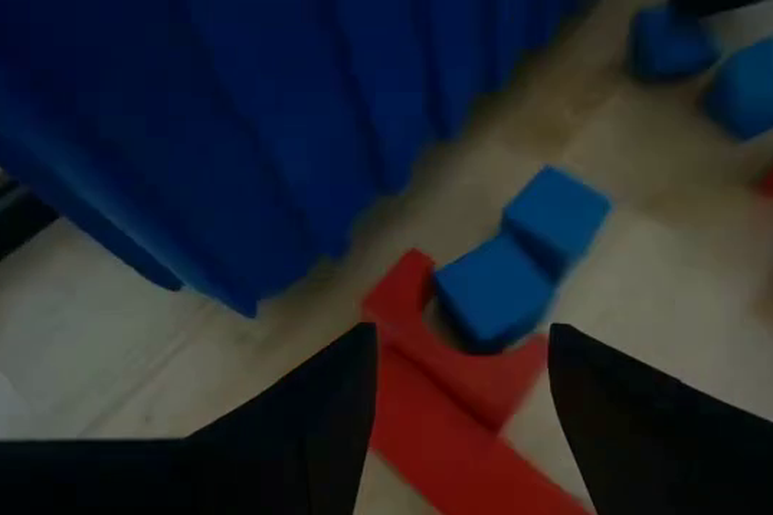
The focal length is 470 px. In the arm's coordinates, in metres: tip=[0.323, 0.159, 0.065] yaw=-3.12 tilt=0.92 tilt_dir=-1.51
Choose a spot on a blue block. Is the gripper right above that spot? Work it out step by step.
Blue block: pixel (494, 295)
Going straight down, the gripper lands at: (465, 389)
Error right in the picture: about 0.010 m
Error up in the picture: about 0.029 m
Picture right, in the arm's axes = (cos(yaw), sin(yaw)) = (cos(-3.12), sin(-3.12)) = (-1.000, -0.022)
Picture up, in the arm's axes = (-sin(yaw), cos(yaw)) = (0.022, -1.000)
Move = error right * picture right + error up * picture up = 0.010 * (-1.000, -0.022) + 0.029 * (0.022, -1.000) = (-0.009, -0.029) m
Goal = tip + move = (0.323, 0.159) + (-0.009, -0.029) = (0.314, 0.130) m
Length of the move = sqrt((-0.009)^2 + (-0.029)^2) = 0.030 m
Lined up (within 0.02 m)? 0.030 >= 0.02, so no
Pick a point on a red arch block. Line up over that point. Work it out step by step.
Red arch block: pixel (429, 367)
Going straight down, the gripper lands at: (465, 389)
Error right in the picture: about -0.011 m
Error up in the picture: about 0.006 m
Picture right, in the arm's axes = (cos(yaw), sin(yaw)) = (cos(-3.12), sin(-3.12)) = (-1.000, -0.022)
Picture up, in the arm's axes = (-sin(yaw), cos(yaw)) = (0.022, -1.000)
Move = error right * picture right + error up * picture up = -0.011 * (-1.000, -0.022) + 0.006 * (0.022, -1.000) = (0.011, -0.006) m
Goal = tip + move = (0.323, 0.159) + (0.011, -0.006) = (0.334, 0.153) m
Length of the move = sqrt(0.011^2 + (-0.006)^2) = 0.013 m
Lined up to begin with (within 0.02 m)? 0.013 < 0.02, so yes
